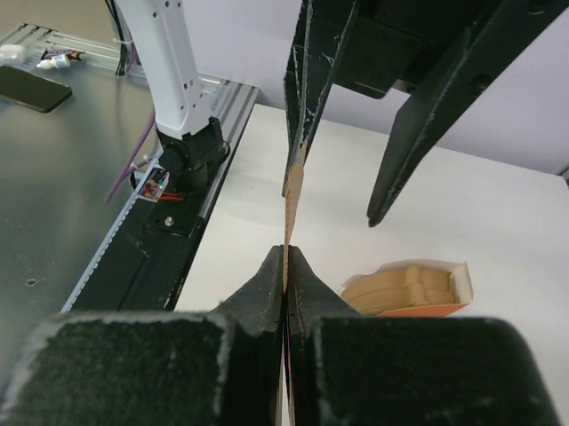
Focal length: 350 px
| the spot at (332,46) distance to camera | 6 inches |
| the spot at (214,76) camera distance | 31 inches |
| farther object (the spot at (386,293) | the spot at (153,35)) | The spot at (386,293) |
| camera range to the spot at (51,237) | 20 inches |
